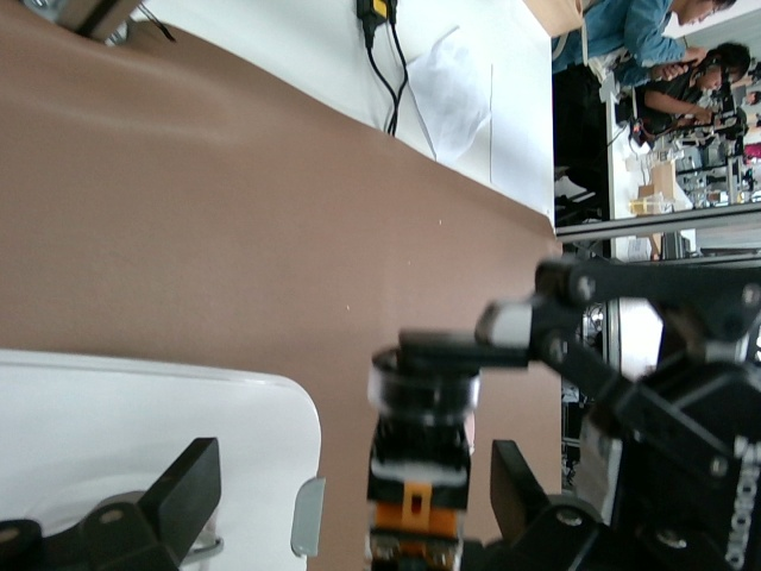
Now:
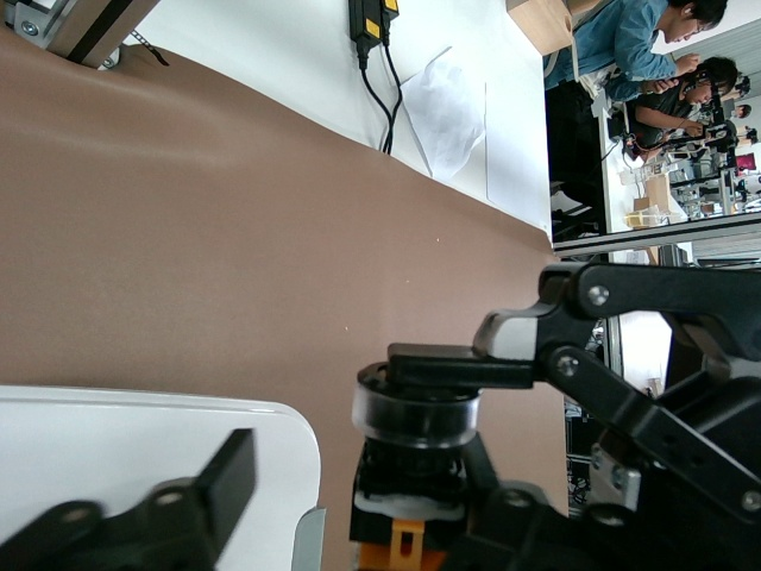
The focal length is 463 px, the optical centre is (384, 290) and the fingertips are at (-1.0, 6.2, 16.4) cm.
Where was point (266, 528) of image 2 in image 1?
[267, 497]
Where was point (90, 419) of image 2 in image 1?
[99, 385]
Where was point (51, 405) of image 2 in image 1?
[62, 369]
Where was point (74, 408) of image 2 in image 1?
[83, 374]
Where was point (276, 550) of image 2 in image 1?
[277, 516]
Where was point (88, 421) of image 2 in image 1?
[97, 387]
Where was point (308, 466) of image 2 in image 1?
[308, 439]
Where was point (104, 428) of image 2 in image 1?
[112, 394]
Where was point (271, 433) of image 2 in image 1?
[274, 406]
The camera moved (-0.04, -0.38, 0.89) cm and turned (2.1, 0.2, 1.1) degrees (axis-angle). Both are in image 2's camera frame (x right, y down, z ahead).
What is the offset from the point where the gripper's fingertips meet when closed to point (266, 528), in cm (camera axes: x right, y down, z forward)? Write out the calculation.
In image 1: (267, 497)
Lens distortion: small
Corrected for the turn = (267, 497) rotated by (-2.1, -0.2, -1.1) degrees = (267, 520)
Parallax in y = 520 − 528 = -8 px, too small to triangulate
Depth by eye ≈ 35.7 cm
Right of the camera ≈ -9.2 cm
Down from the camera ≈ 18.6 cm
Offset = (right, down, depth) − fingertips = (-9.2, 18.6, 35.7) − (-1.0, 6.2, 16.4) = (-8.2, 12.4, 19.3) cm
If I closed now, would that point be between the fingertips? no
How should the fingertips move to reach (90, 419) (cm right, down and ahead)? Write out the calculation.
In image 1: (99, 385)
Lens distortion: small
Corrected for the turn = (99, 385) rotated by (-2.1, -0.2, -1.1) degrees = (96, 409)
Parallax in y = 409 − 419 = -10 px
Pixels from centre = 409 − 290 = 119 px
Depth = (focal length × move down − pixels from centre × move ahead) ÷ parallax = (463 × (-0.38) − 119 × 0.89) ÷ (-10) = (-175.94 − 105.91) ÷ (-10) = -281.85 ÷ (-10) = 28.2 cm
Right of the camera ≈ -18.1 cm
Down from the camera ≈ 7.9 cm
Offset = (right, down, depth) − fingertips = (-18.1, 7.9, 28.2) − (-1.0, 6.2, 16.4) = (-17.1, 1.7, 11.8) cm
If I closed now, would that point be between the fingertips? no
